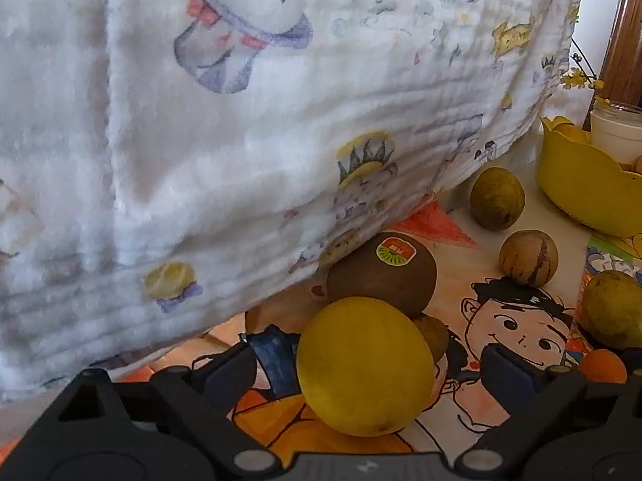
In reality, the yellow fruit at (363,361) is 5.7 centimetres wide.
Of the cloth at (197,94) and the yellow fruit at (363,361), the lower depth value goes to the cloth.
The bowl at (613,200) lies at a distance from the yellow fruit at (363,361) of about 38.1 centimetres.
